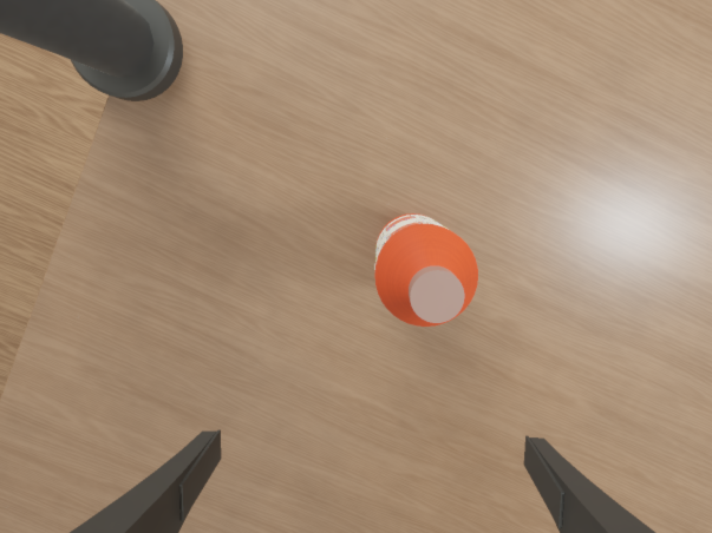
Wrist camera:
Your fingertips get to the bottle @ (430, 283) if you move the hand 3.0 cm right, 3.0 cm up and 10.8 cm forward.
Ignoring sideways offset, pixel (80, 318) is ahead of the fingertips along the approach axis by 27.6 cm.
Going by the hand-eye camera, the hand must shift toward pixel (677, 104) up.
